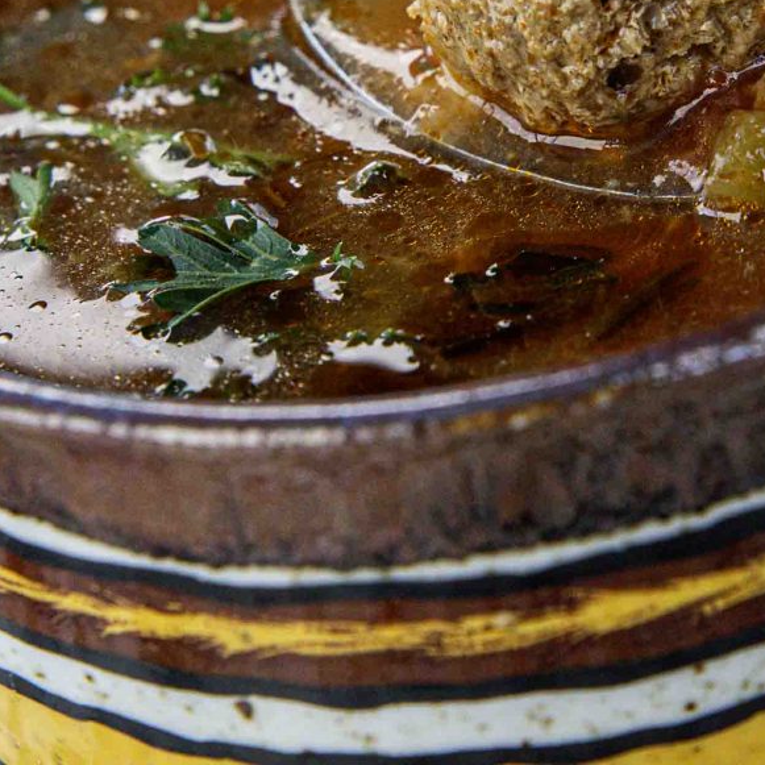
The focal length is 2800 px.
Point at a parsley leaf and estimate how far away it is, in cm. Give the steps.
Pixel: (223, 261)
Edge pixels: (109, 285), (361, 261)
Size in the image = √((361 - 109)² + (285 - 261)²) = 253 px
Physical size ≈ 2.1 cm
Distance from the camera = focal length · physical size / size in the image = 2800 · 2.1 / 253 = 23.2 cm
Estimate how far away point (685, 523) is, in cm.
20.4
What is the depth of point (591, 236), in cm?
24.2
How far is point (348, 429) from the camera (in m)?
0.20
